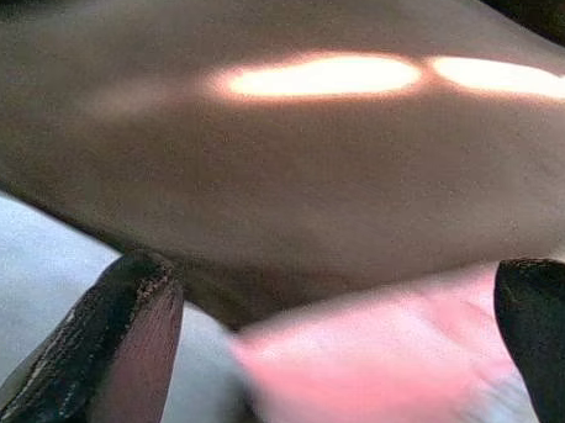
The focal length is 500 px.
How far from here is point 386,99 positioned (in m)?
0.43

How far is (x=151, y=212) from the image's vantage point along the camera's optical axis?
14.98 inches

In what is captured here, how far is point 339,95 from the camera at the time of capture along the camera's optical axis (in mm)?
422

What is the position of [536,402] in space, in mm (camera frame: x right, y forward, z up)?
(46, 88, -35)

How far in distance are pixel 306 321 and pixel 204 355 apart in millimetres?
75

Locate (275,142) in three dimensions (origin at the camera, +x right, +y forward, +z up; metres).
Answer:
(-0.005, 0.396, 0.053)

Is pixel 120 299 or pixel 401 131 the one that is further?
pixel 401 131

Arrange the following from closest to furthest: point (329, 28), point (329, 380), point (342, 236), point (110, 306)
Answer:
1. point (110, 306)
2. point (329, 380)
3. point (342, 236)
4. point (329, 28)

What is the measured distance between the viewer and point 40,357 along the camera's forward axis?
67mm

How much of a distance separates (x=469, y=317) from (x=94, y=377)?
34.6 centimetres

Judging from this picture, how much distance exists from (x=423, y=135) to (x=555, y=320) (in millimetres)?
353

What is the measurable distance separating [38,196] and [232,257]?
0.16 meters

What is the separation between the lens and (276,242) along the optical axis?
38.0cm

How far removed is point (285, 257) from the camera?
0.38m

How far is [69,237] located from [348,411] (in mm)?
232

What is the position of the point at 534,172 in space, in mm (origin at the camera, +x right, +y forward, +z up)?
(217, 426, 34)

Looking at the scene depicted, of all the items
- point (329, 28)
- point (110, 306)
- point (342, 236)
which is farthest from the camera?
point (329, 28)

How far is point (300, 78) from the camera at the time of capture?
0.43 metres

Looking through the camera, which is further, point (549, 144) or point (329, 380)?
point (549, 144)

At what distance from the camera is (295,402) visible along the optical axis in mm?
307

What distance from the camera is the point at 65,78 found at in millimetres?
439

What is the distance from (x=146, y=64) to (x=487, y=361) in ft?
1.19

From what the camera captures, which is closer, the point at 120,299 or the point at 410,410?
the point at 120,299
